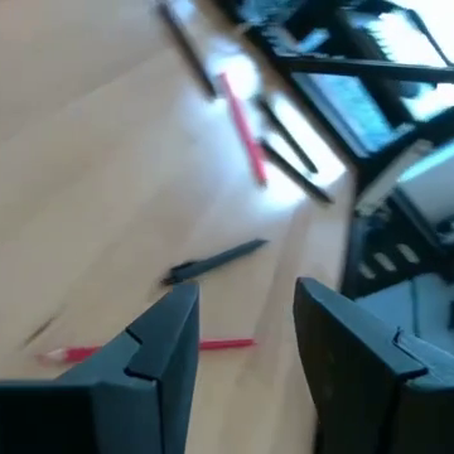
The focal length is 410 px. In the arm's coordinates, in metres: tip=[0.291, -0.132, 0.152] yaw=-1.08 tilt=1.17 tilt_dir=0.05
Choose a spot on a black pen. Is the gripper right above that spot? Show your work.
Black pen: at (216, 262)
Spot straight below the gripper: (3, 407)
Gap right in the image: about 0.134 m
Gap up in the image: about 0.135 m
Image right, in the arm's axes = (cos(yaw), sin(yaw)) = (cos(-1.08), sin(-1.08)) = (0.471, -0.882)
Image up, in the arm's axes = (-sin(yaw), cos(yaw)) = (0.882, 0.471)
Move = gap right * image right + gap up * image up = 0.134 * (0.471, -0.882) + 0.135 * (0.882, 0.471) = (0.182, -0.055) m
Goal = tip + move = (0.291, -0.132) + (0.182, -0.055) = (0.473, -0.187) m
Length of the move = sqrt(0.182^2 + (-0.055)^2) = 0.190 m
Lined up (within 0.02 m)? 0.190 >= 0.02, so no
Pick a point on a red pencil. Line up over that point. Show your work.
Red pencil: at (222, 344)
Spot straight below the gripper: (3, 407)
Gap right in the image: about 0.144 m
Gap up in the image: about 0.067 m
Image right, in the arm's axes = (cos(yaw), sin(yaw)) = (cos(-1.08), sin(-1.08)) = (0.471, -0.882)
Image up, in the arm's axes = (-sin(yaw), cos(yaw)) = (0.882, 0.471)
Move = gap right * image right + gap up * image up = 0.144 * (0.471, -0.882) + 0.067 * (0.882, 0.471) = (0.127, -0.095) m
Goal = tip + move = (0.291, -0.132) + (0.127, -0.095) = (0.418, -0.227) m
Length of the move = sqrt(0.127^2 + (-0.095)^2) = 0.159 m
Lined up to begin with (within 0.02 m)? 0.159 >= 0.02, so no
